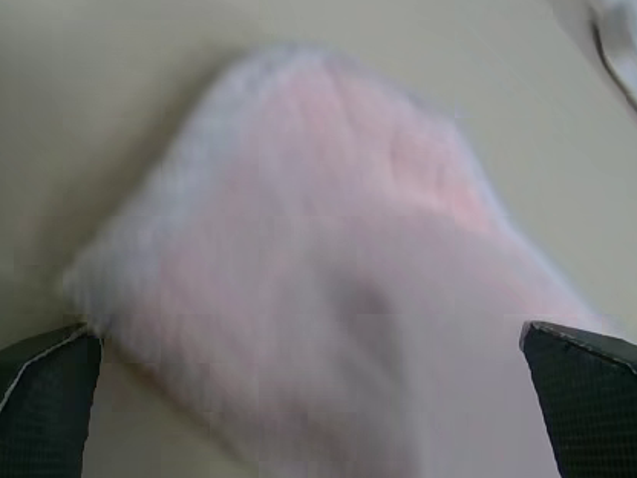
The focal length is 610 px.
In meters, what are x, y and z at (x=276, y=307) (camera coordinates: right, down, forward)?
(-0.008, 0.013, 0.113)

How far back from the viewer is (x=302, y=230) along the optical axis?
128 millimetres

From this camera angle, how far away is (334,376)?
0.118 metres

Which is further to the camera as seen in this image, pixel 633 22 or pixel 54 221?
pixel 633 22

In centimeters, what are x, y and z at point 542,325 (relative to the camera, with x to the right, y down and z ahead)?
(3.7, 1.5, 10.4)

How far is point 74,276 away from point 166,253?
0.016 metres

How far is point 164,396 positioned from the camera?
0.307ft

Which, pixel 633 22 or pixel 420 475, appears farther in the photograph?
pixel 633 22

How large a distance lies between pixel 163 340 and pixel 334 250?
5.1cm

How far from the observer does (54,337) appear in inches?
3.10

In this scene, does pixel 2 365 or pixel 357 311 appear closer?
pixel 2 365

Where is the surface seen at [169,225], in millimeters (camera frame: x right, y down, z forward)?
(-26, -2, 102)

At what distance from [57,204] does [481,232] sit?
0.129 meters

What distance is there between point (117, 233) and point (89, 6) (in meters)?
0.054

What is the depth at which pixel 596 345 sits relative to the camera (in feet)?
0.288

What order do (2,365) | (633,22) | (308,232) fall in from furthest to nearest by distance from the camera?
(633,22) > (308,232) > (2,365)

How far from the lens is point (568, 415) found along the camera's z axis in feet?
0.297

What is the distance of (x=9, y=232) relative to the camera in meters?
0.090

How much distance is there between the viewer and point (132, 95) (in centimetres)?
11.6

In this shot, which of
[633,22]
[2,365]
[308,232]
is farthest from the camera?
[633,22]

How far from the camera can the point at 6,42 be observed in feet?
0.347

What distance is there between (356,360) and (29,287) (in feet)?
0.214
